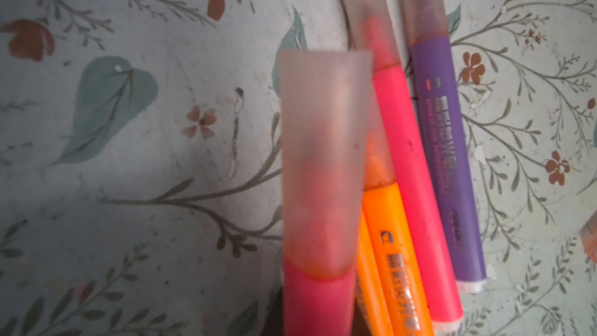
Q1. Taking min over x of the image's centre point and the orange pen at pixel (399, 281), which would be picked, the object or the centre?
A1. the centre

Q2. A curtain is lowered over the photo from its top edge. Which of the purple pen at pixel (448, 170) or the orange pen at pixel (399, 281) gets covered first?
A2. the purple pen

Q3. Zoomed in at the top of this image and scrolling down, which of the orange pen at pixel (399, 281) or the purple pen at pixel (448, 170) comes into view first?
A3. the purple pen

